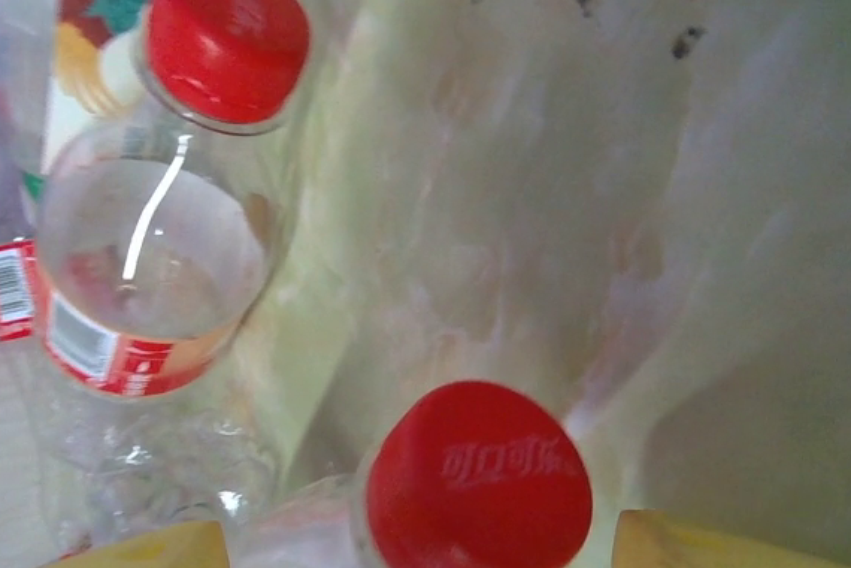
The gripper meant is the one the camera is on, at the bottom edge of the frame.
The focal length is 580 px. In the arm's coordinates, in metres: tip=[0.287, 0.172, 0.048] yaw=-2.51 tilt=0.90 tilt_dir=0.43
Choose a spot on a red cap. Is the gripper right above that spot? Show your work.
Red cap: at (479, 485)
Going straight down, the gripper lands at: (555, 470)
Offset right in the picture ~ 0.017 m (measured parallel to the ground, though from here the point appears left of the landing spot)
Offset up in the picture ~ 0.020 m (measured parallel to the ground, though from here the point appears below the landing spot)
Picture right, in the arm's axes = (cos(yaw), sin(yaw)) = (cos(-2.51), sin(-2.51)) = (-0.807, -0.590)
Picture up, in the arm's axes = (-sin(yaw), cos(yaw)) = (0.590, -0.807)
Move = offset right * picture right + offset up * picture up = 0.017 * (-0.807, -0.590) + 0.020 * (0.590, -0.807) = (-0.002, -0.026) m
Target = tip + move = (0.287, 0.172) + (-0.002, -0.026) = (0.285, 0.146) m
Distance to move = sqrt((-0.002)**2 + (-0.026)**2) = 0.026 m
Lined up (within 0.02 m)? 0.026 >= 0.02, so no
